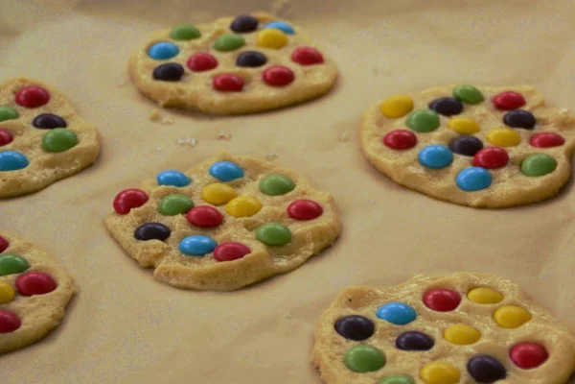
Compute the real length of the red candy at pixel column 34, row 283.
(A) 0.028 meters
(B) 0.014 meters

(B)

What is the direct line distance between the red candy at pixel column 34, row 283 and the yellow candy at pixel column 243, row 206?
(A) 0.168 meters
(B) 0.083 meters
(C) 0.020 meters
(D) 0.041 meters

(B)

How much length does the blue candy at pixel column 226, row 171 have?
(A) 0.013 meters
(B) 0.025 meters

(A)

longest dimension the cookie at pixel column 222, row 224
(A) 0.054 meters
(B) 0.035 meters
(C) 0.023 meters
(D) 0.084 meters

(D)

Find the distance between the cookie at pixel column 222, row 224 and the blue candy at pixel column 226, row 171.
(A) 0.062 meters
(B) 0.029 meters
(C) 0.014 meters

(B)

